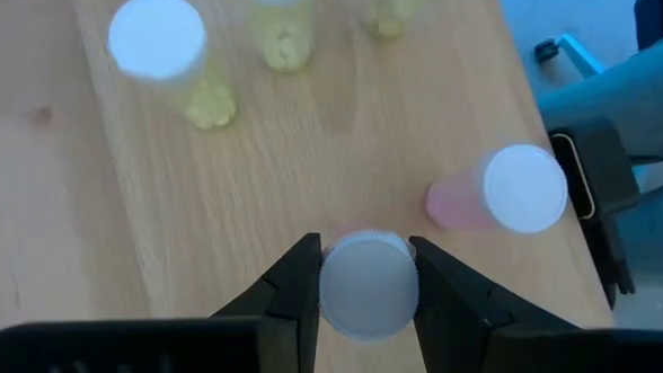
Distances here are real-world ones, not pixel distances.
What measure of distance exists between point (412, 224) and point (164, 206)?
0.110 metres

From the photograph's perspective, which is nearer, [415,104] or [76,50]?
[415,104]

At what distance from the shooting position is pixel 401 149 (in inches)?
6.67

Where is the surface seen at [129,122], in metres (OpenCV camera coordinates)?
(-0.089, -0.028, 0.162)

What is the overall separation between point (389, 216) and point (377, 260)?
7.6 centimetres

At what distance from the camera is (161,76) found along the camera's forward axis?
10.4cm

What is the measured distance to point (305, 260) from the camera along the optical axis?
0.281 ft

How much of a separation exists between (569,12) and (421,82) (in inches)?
51.34

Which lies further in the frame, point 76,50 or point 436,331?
point 76,50

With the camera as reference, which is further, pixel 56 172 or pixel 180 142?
pixel 56 172

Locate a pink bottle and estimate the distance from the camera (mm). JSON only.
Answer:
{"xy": [503, 191], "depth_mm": 106}

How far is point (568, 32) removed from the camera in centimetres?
113.1

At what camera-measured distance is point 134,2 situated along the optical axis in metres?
0.105

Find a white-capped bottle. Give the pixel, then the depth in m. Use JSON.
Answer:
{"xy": [367, 283], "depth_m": 0.090}

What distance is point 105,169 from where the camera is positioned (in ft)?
0.667

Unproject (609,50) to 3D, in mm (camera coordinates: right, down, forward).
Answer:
(872, -428, 1126)

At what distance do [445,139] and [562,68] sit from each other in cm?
123.8

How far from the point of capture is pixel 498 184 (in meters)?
0.106

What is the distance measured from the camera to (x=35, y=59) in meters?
0.209
